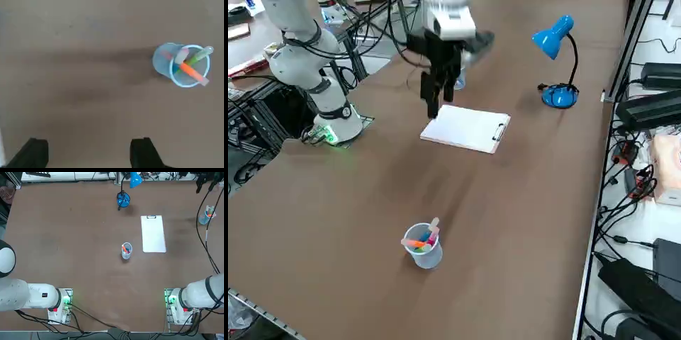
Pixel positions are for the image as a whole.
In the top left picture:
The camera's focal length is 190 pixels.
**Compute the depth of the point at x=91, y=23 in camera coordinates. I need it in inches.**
16.8 in.

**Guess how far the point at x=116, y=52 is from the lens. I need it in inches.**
18.1 in.

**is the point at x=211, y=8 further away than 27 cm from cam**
Yes.

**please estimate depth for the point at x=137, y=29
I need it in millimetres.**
454 mm.

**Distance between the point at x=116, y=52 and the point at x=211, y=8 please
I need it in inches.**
10.2 in.

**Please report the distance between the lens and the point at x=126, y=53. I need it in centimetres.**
46.5 cm.

